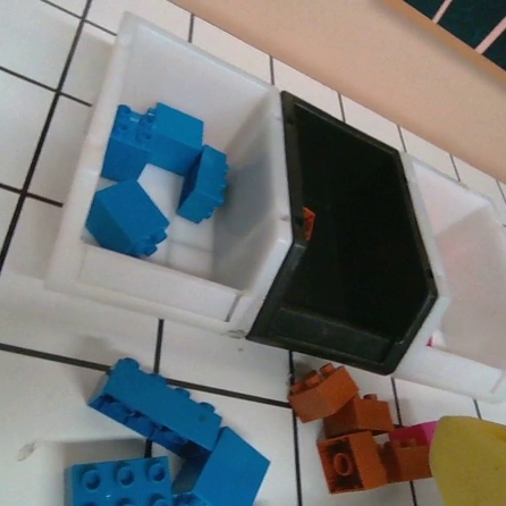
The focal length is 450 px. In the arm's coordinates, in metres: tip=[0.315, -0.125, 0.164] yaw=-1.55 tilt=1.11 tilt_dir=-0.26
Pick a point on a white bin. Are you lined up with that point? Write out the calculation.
White bin: at (152, 68)
Spot straight below the gripper: (46, 504)
Offset right in the picture: about 0.007 m
Offset up in the picture: about 0.263 m
Picture right, in the arm's axes = (cos(yaw), sin(yaw)) = (cos(-1.55), sin(-1.55)) = (0.021, -1.000)
Picture up, in the arm's axes = (-sin(yaw), cos(yaw)) = (1.000, 0.021)
Move = offset right * picture right + offset up * picture up = 0.007 * (0.021, -1.000) + 0.263 * (1.000, 0.021) = (0.263, -0.001) m
Target = tip + move = (0.315, -0.125) + (0.263, -0.001) = (0.578, -0.126) m
Length of the move = sqrt(0.263^2 + (-0.001)^2) = 0.263 m
Lined up (within 0.02 m)? 0.263 >= 0.02, so no
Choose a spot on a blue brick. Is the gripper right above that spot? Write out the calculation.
Blue brick: at (115, 498)
Spot straight below the gripper: (46, 504)
Offset right in the picture: about 0.026 m
Offset up in the picture: about 0.002 m
Picture right, in the arm's axes = (cos(yaw), sin(yaw)) = (cos(-1.55), sin(-1.55)) = (0.021, -1.000)
Picture up, in the arm's axes = (-sin(yaw), cos(yaw)) = (1.000, 0.021)
Move = offset right * picture right + offset up * picture up = 0.026 * (0.021, -1.000) + 0.002 * (1.000, 0.021) = (0.003, -0.026) m
Target = tip + move = (0.315, -0.125) + (0.003, -0.026) = (0.318, -0.151) m
Length of the move = sqrt(0.003^2 + (-0.026)^2) = 0.026 m
Lined up (within 0.02 m)? 0.026 >= 0.02, so no
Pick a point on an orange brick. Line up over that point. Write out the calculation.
Orange brick: at (361, 414)
Spot straight below the gripper: (46, 504)
Offset right in the picture: about 0.176 m
Offset up in the picture: about 0.057 m
Picture right, in the arm's axes = (cos(yaw), sin(yaw)) = (cos(-1.55), sin(-1.55)) = (0.021, -1.000)
Picture up, in the arm's axes = (-sin(yaw), cos(yaw)) = (1.000, 0.021)
Move = offset right * picture right + offset up * picture up = 0.176 * (0.021, -1.000) + 0.057 * (1.000, 0.021) = (0.061, -0.175) m
Target = tip + move = (0.315, -0.125) + (0.061, -0.175) = (0.376, -0.300) m
Length of the move = sqrt(0.061^2 + (-0.175)^2) = 0.185 m
Lined up to begin with (within 0.02 m)? 0.185 >= 0.02, so no
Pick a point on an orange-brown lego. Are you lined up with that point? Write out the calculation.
Orange-brown lego: at (323, 391)
Spot straight below the gripper: (46, 504)
Offset right in the picture: about 0.147 m
Offset up in the picture: about 0.068 m
Picture right, in the arm's axes = (cos(yaw), sin(yaw)) = (cos(-1.55), sin(-1.55)) = (0.021, -1.000)
Picture up, in the arm's axes = (-sin(yaw), cos(yaw)) = (1.000, 0.021)
Move = offset right * picture right + offset up * picture up = 0.147 * (0.021, -1.000) + 0.068 * (1.000, 0.021) = (0.071, -0.146) m
Target = tip + move = (0.315, -0.125) + (0.071, -0.146) = (0.386, -0.271) m
Length of the move = sqrt(0.071^2 + (-0.146)^2) = 0.162 m
Lined up (within 0.02 m)? 0.162 >= 0.02, so no
